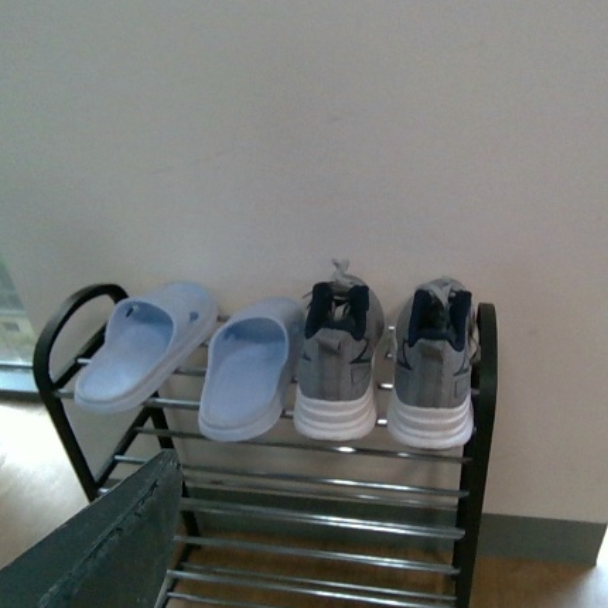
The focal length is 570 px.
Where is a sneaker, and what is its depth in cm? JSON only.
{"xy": [345, 317], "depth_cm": 56.7}
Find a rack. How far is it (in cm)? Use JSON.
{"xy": [342, 577], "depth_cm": 99.2}
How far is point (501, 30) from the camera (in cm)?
50.7
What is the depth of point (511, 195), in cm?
58.0
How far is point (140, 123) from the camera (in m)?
0.59
